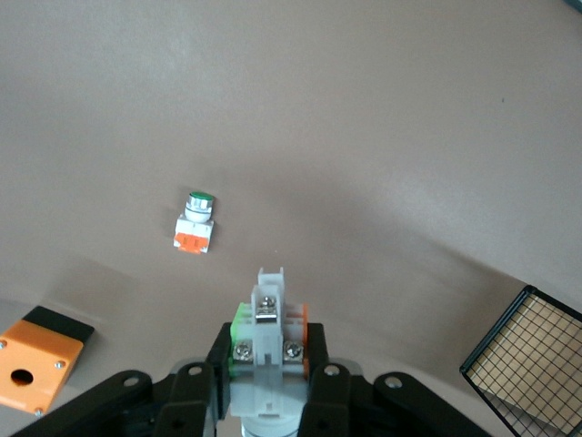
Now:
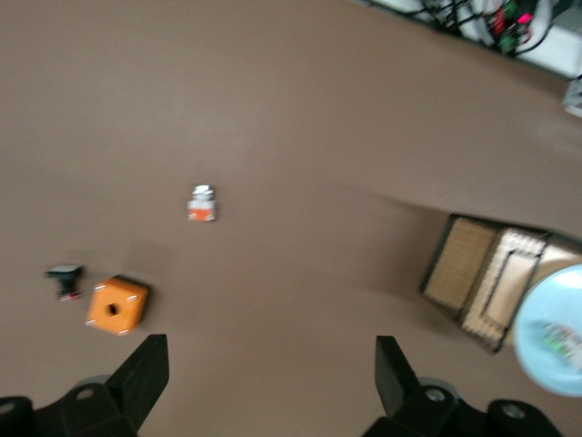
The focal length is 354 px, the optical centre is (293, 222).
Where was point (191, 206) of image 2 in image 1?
[181, 228]
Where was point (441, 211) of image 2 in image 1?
[515, 281]
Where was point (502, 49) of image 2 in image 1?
out of view
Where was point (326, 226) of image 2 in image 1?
[368, 279]
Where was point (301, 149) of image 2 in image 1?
[361, 167]
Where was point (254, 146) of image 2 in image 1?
[292, 147]
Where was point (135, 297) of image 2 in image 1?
[62, 363]
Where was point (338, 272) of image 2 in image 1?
[369, 339]
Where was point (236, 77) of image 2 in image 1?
[287, 28]
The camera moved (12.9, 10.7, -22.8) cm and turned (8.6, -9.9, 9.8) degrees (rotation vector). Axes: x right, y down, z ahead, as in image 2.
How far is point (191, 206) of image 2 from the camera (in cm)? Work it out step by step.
Same point in image 1: (181, 228)
Lens distortion: small
With the camera's turn undone = (181, 228) rotated by (-8.6, 9.9, -9.8) degrees = (251, 294)
Parallax in y = 294 - 206 = 88 px
Pixels from centre = 294 - 222 = 72 px
Depth = (focal length × move down - pixels from centre × move ahead) / parallax = (354 × 10.7 - 72 × (-22.8)) / 88 = (3787.8 - (-1641.6)) / 88 = 5429.4 / 88 = 61.7 cm
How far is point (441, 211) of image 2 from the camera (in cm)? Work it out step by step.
Same point in image 1: (515, 281)
Lens distortion: small
With the camera's turn undone = (515, 281) rotated by (-8.6, 9.9, -9.8) degrees = (634, 298)
Parallax in x = 634 - 441 = 193 px
Pixels from centre = 634 - 293 = 341 px
Depth = (focal length × move right - pixels from centre × move ahead) / parallax = (354 × 12.9 - 341 × (-22.8)) / 193 = (4566.6 - (-7774.8)) / 193 = 12341.4 / 193 = 63.9 cm
